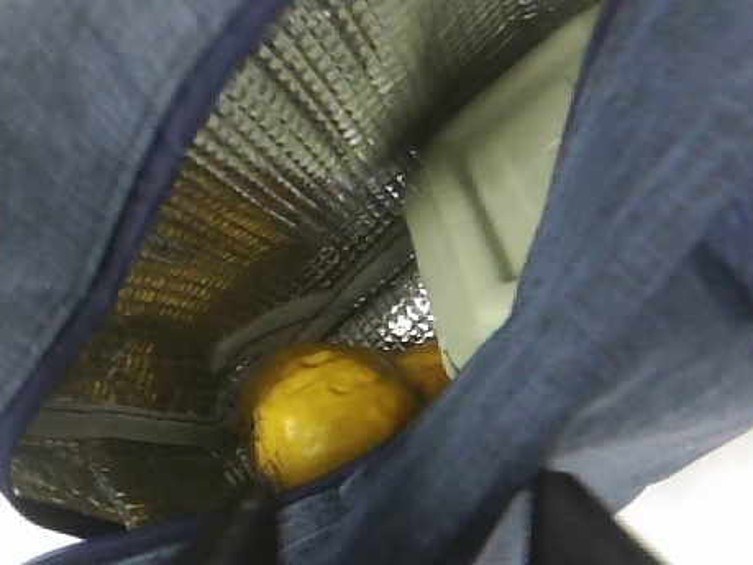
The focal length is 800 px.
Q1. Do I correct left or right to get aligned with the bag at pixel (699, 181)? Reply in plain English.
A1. Relative to the end effector, the bag at pixel (699, 181) falls on the right.

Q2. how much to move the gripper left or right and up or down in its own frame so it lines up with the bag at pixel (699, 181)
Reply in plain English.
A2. To line the gripper up with the bag at pixel (699, 181) in its own frame, it should move 4.0 cm to the right and 5.1 cm up.

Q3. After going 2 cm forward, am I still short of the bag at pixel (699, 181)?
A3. no

